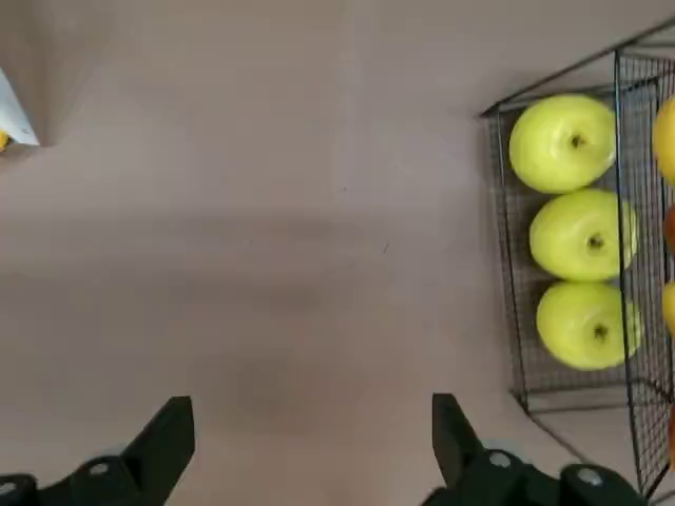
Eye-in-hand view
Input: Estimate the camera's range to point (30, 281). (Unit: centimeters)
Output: 63.2 centimeters
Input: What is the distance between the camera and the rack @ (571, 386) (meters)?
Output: 0.569 meters
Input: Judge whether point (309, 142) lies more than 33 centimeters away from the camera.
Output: yep
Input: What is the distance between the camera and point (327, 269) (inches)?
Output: 23.0 inches
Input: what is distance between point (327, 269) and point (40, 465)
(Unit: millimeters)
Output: 588 millimeters
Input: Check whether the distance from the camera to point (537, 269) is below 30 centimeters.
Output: nope
